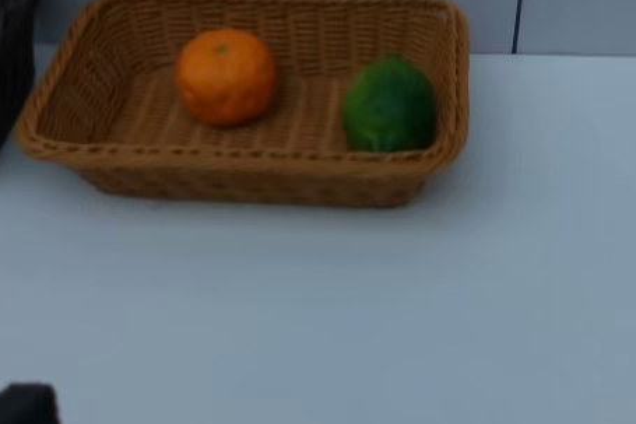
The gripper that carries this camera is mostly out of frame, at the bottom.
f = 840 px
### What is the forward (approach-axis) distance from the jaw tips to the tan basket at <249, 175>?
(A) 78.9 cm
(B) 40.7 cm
(B)

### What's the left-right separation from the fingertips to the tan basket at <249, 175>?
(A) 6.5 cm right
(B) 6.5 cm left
(B)

